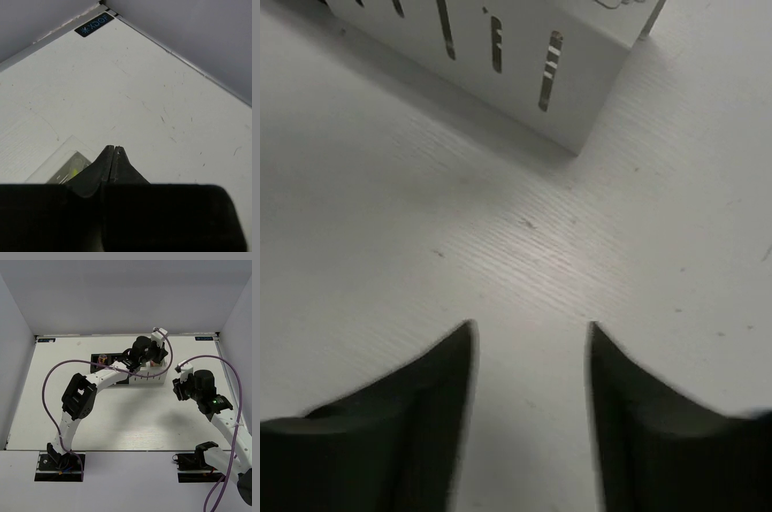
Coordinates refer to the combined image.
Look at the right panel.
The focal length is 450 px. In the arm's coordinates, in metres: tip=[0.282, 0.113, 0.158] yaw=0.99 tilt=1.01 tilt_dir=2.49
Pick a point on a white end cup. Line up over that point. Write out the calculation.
White end cup: pixel (526, 68)
Where the gripper would land: (514, 334)
Gap right in the picture ≈ 0.000 m
Gap up in the picture ≈ 0.138 m
Picture right, in the arm's axes = (cos(yaw), sin(yaw)) = (cos(0.99), sin(0.99)) = (0.549, 0.836)
Picture up, in the arm's axes = (-sin(yaw), cos(yaw)) = (-0.836, 0.549)
Move = gap right × picture right + gap up × picture up = 0.000 × (0.549, 0.836) + 0.138 × (-0.836, 0.549) = (-0.115, 0.076) m
New position = tip + move = (0.282, 0.113) + (-0.115, 0.076) = (0.167, 0.189) m
Length of the move = √((-0.115)² + 0.076²) = 0.138 m
Already lined up (within 0.02 m)? 0.138 ≥ 0.02, so no
